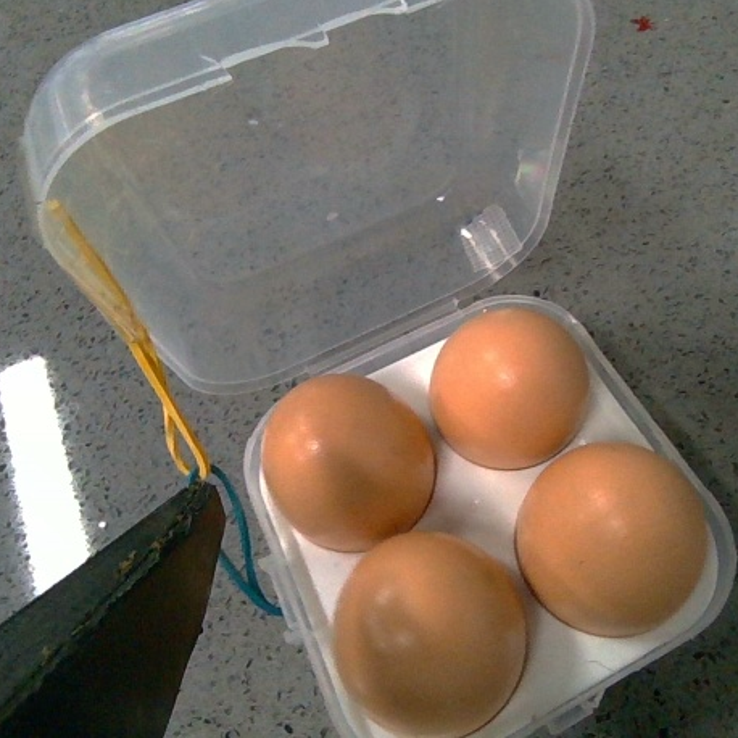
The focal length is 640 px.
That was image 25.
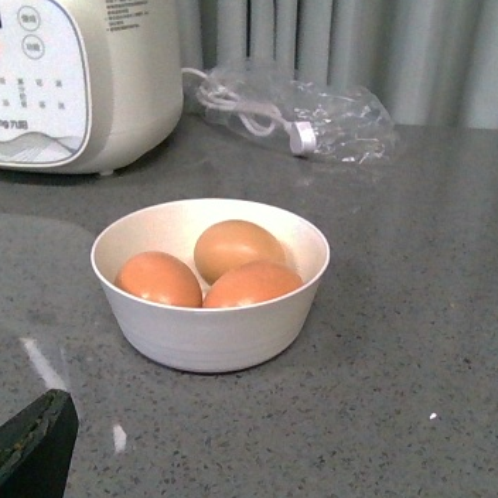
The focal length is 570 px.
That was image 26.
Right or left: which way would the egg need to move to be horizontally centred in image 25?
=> Left
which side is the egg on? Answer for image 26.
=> Left
